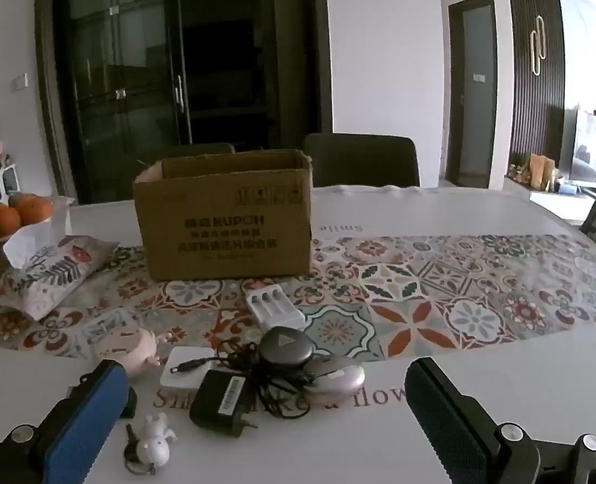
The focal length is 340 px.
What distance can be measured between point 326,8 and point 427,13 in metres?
0.523

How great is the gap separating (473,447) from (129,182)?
984 millimetres

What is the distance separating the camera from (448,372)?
30.0 centimetres

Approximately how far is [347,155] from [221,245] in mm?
679

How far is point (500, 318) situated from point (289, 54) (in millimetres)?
1673

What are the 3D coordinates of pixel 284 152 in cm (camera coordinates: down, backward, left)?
(-14.2, -52.1, 1.9)

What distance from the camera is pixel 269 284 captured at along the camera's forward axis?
44.9 centimetres

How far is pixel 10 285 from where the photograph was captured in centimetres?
35.0

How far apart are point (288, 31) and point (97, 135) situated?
1.199 m

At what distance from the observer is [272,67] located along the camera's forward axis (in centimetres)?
162.4

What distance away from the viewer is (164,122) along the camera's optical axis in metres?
1.594

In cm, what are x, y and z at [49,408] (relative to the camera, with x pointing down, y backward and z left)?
(16.6, -23.7, 24.7)

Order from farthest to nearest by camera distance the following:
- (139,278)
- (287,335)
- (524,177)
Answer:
(524,177) → (139,278) → (287,335)

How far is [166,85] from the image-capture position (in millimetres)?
1510

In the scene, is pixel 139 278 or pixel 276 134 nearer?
pixel 139 278

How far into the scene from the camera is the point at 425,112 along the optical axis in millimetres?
1551

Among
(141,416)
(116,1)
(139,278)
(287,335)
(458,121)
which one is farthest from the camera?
(458,121)

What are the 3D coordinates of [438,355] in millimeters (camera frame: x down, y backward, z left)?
(118, -321, -152)

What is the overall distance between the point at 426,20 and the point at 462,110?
240.0 cm

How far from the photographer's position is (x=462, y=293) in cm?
42.2

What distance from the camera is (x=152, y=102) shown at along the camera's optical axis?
5.062 feet

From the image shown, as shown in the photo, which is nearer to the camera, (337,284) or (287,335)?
(287,335)

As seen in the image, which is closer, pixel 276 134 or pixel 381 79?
pixel 381 79
